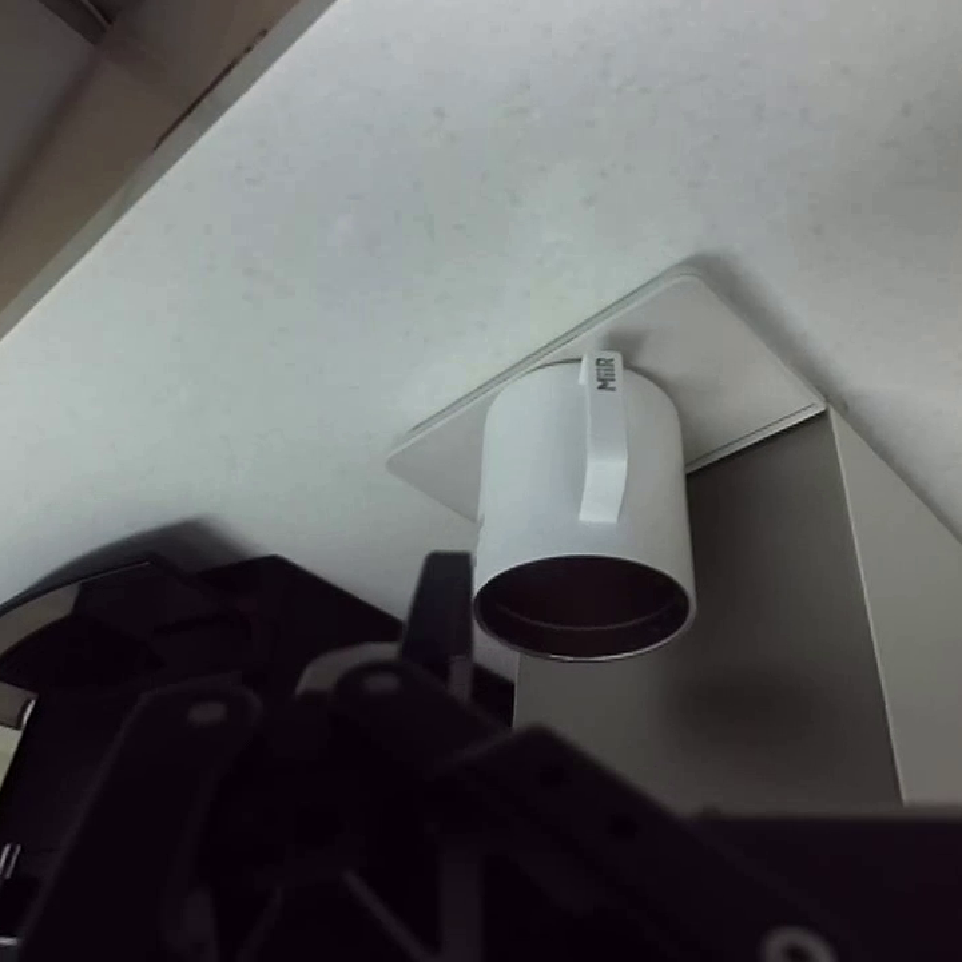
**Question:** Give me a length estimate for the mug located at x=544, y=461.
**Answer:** My estimate is 5.0 inches.

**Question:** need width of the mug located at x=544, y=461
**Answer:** Maybe 3.2 inches.

